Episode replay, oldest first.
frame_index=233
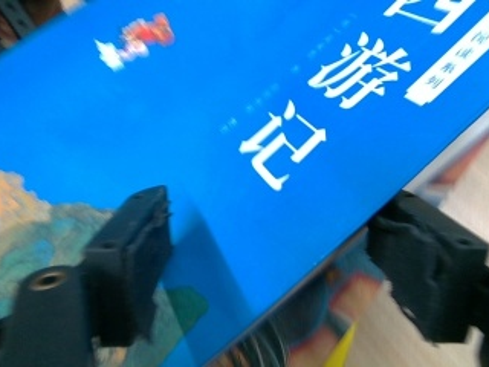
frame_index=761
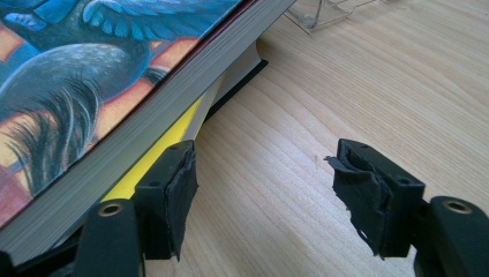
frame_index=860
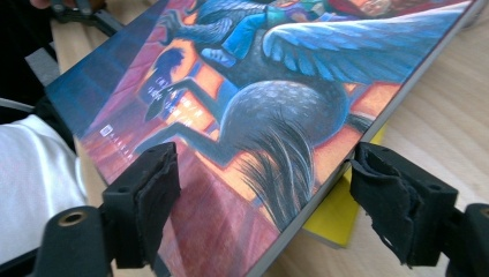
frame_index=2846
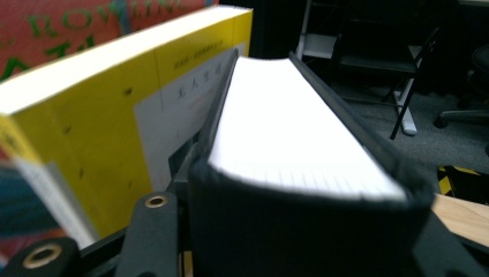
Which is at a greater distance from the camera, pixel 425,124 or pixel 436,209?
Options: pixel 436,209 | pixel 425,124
pixel 425,124
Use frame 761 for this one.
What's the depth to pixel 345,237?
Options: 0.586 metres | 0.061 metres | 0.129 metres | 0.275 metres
0.129 metres
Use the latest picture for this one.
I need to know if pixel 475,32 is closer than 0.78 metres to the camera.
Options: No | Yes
No
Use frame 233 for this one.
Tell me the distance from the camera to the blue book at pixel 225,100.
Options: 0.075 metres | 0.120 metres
0.120 metres
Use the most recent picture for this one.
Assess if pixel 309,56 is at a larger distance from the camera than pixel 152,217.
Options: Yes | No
Yes
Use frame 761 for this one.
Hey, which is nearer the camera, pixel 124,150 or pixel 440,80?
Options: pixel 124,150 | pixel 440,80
pixel 124,150
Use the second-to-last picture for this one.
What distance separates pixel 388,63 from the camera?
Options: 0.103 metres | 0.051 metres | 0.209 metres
0.103 metres
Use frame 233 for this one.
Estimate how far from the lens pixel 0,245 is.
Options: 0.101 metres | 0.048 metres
0.101 metres
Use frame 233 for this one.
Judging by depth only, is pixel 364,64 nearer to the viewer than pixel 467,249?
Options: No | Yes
No
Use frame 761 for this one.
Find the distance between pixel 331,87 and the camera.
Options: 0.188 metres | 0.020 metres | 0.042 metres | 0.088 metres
0.188 metres
